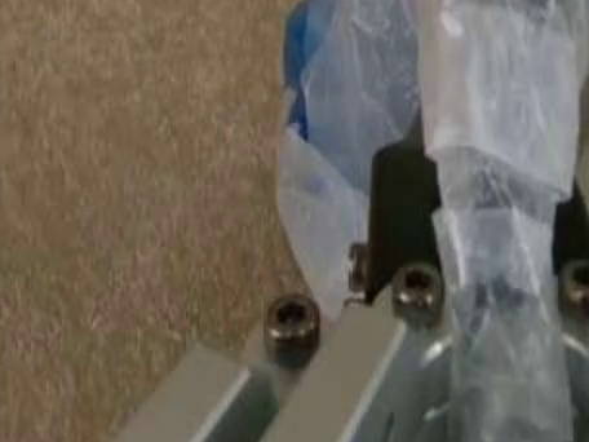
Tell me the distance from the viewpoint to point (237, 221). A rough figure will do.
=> around 38 centimetres
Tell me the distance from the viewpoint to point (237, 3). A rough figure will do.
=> around 40 centimetres
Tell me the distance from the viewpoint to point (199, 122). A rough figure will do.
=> around 39 centimetres
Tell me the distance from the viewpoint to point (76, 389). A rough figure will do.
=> around 36 centimetres
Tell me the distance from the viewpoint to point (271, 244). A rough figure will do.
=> around 38 centimetres
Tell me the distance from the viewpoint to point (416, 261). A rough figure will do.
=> around 10 centimetres
